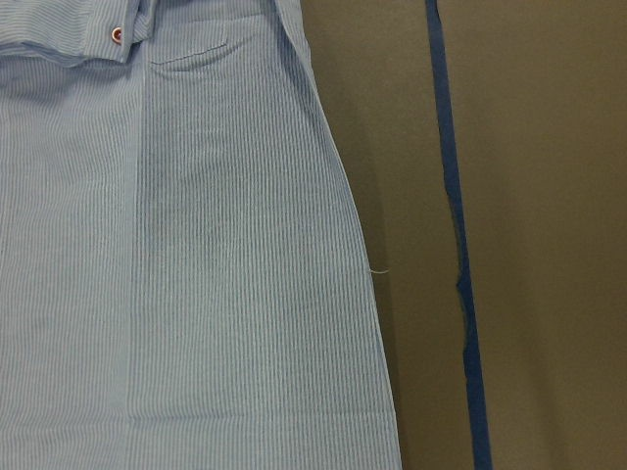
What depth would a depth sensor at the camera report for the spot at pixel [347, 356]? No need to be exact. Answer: Its depth is about 27 centimetres.
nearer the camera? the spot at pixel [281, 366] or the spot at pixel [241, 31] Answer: The spot at pixel [281, 366], I think.
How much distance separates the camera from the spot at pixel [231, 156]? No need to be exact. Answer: Estimated at 31 centimetres.
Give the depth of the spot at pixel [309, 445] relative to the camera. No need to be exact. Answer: 26 centimetres, roughly.
